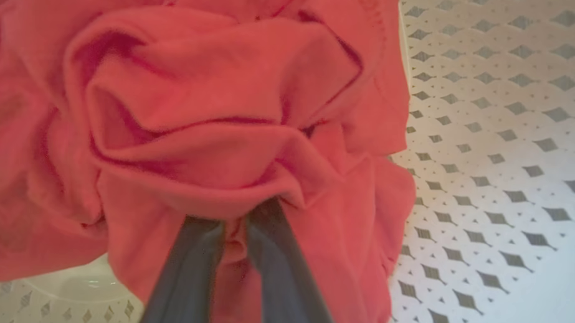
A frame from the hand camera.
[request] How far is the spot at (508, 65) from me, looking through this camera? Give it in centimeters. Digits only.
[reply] 12.7
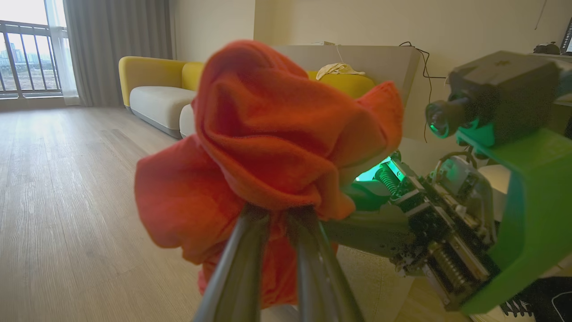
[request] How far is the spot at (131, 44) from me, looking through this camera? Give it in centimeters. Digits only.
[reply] 284.0
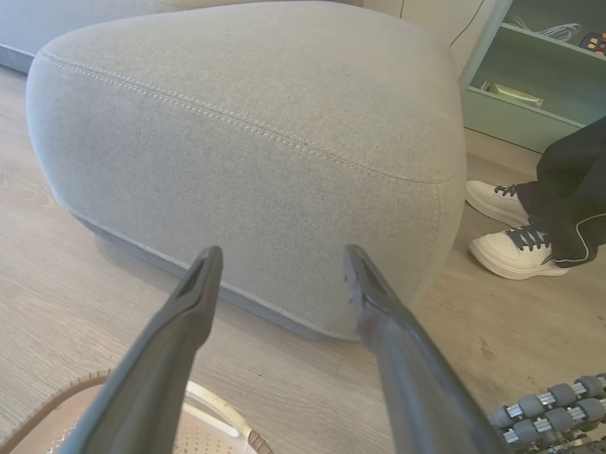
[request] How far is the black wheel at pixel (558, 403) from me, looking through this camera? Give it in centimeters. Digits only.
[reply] 31.4
